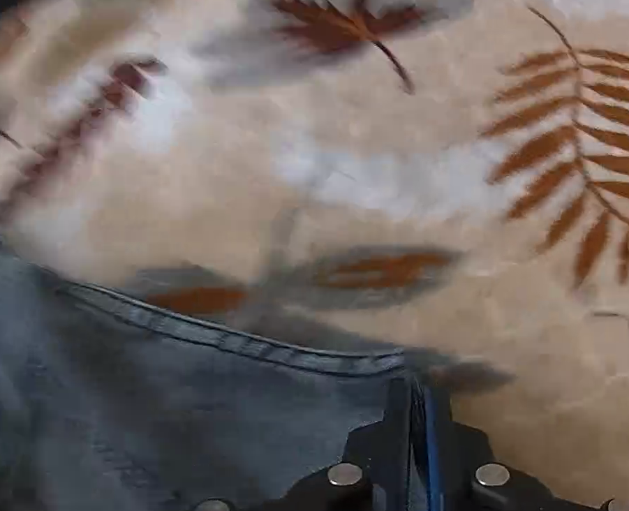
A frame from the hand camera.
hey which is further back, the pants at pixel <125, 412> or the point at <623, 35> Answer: point at <623, 35>
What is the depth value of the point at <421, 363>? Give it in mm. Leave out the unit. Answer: 108
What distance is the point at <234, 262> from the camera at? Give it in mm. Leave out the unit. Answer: 139
